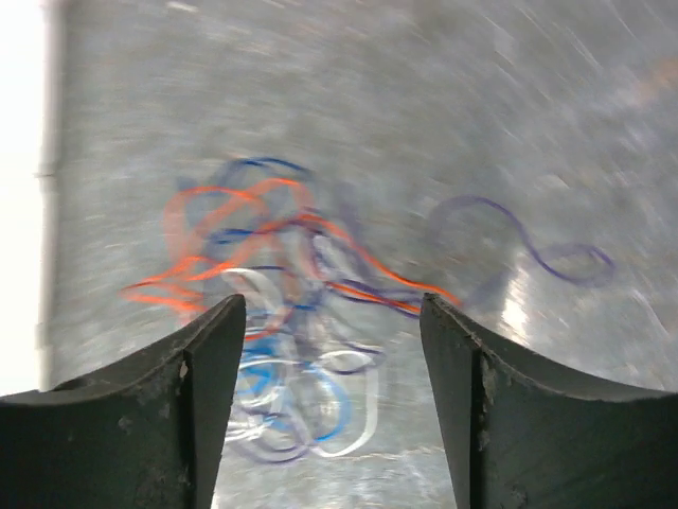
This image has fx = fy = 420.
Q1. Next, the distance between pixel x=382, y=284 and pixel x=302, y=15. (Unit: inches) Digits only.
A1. 6.4

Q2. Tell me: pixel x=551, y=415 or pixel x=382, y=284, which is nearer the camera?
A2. pixel x=551, y=415

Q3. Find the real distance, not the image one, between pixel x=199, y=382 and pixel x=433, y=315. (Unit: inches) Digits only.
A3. 2.8

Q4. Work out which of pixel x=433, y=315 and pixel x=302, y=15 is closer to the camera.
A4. pixel x=433, y=315

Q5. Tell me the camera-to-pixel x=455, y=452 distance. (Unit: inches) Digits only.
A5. 4.3

